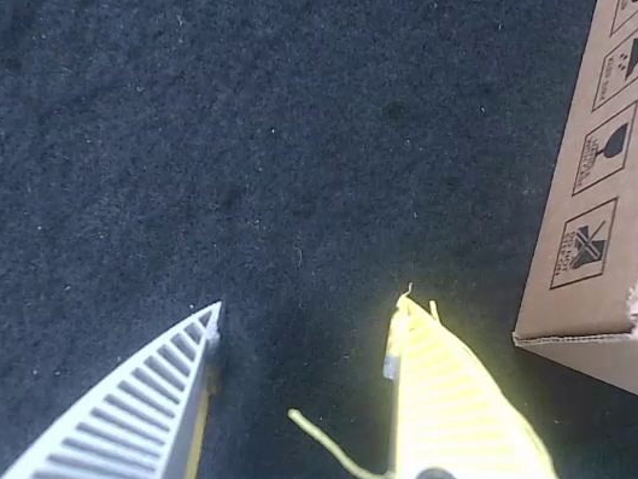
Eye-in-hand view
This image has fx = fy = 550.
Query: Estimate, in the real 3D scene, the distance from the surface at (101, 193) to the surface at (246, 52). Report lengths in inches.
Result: 2.6 in
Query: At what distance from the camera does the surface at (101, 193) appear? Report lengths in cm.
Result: 16.1 cm
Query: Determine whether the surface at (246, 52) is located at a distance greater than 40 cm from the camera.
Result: No
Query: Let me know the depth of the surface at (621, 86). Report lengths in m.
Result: 0.169 m
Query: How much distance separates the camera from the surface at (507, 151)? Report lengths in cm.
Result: 19.0 cm
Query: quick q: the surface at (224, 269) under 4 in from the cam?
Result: No
